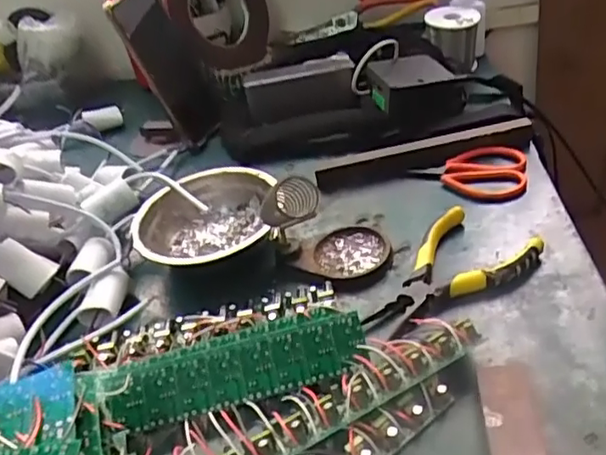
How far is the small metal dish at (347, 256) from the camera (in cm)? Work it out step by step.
Edges: (291, 264), (391, 249)
Physical span across the view ≈ 8.3 cm
Apparent span = √((391 − 291)² + (264 − 249)²) = 101 px
Focal length ≈ 580 px
Distance = focal length × physical span / apparent span = 580 × 8.3 / 101 = 47.7 cm
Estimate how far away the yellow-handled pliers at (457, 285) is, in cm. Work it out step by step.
Edges: (361, 325), (539, 236)
Physical span across the view ≈ 14.8 cm
Apparent span = √((539 − 361)² + (325 − 236)²) = 199 px
Distance = focal length × physical span / apparent span = 580 × 14.8 / 199 = 43.1 cm
